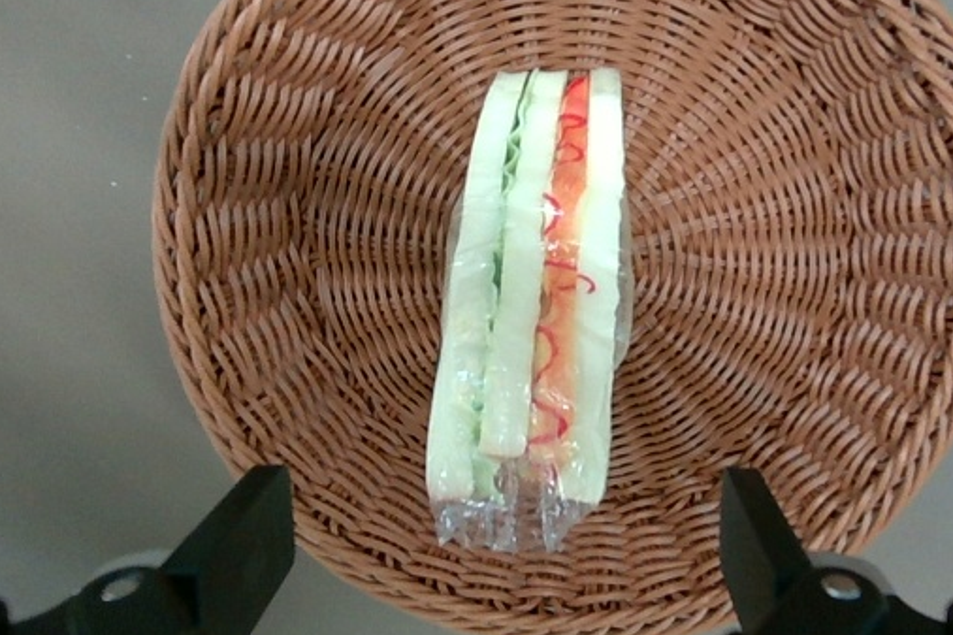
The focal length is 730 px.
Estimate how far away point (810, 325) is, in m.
0.293
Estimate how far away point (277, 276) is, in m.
0.290
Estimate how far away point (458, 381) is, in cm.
19.5
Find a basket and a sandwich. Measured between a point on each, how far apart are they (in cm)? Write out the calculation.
Basket: pixel (844, 253), depth ≈ 29.0 cm
Sandwich: pixel (532, 293), depth ≈ 21.1 cm
Offset in the image plane ≈ 12.1 cm
Depth offset = 29.0 - 21.1 = 7.9 cm
Distance = √(offset in the image plane² + depth offset²) = √(12.1² + 7.9²) = 14.5 cm
